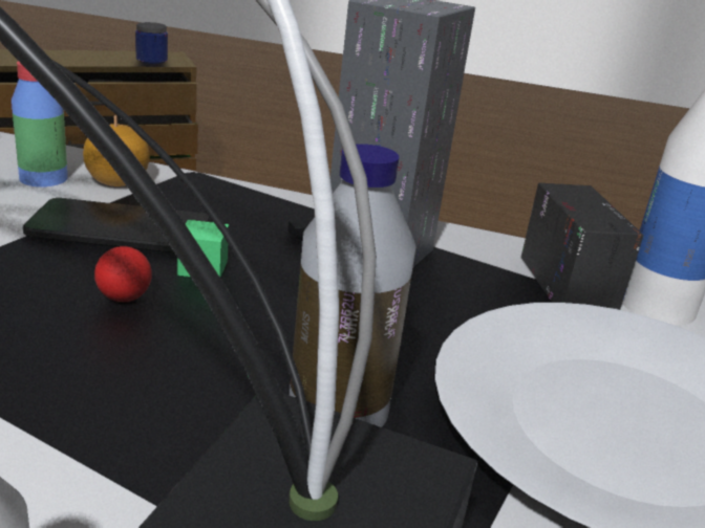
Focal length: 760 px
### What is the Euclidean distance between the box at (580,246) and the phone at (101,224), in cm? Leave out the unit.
38.9

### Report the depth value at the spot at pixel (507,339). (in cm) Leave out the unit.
53.6

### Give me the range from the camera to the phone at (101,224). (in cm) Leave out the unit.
63.8

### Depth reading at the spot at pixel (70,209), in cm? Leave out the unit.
65.9

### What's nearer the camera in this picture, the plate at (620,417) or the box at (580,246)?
plate

